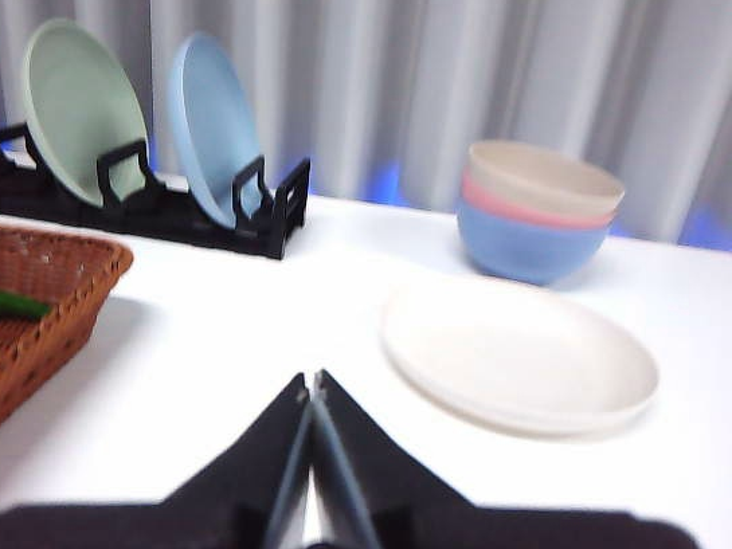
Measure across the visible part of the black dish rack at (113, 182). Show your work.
Actual size ~ 8.8 cm
Edge pixels: (107, 229), (119, 147)
Size in pixels = sqrt((119 - 107)**2 + (229 - 147)**2) = 83 px
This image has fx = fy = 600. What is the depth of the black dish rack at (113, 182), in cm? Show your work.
Distance from the camera = focal length * actual size / size in pixels = 600 * 8.8 / 83 = 63.6 cm
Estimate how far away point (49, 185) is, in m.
0.683
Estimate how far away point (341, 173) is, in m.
0.809
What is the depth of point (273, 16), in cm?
73.2
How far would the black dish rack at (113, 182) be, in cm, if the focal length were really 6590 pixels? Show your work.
Distance from the camera = focal length * actual size / size in pixels = 6590 * 8.8 / 83 = 698.7 cm
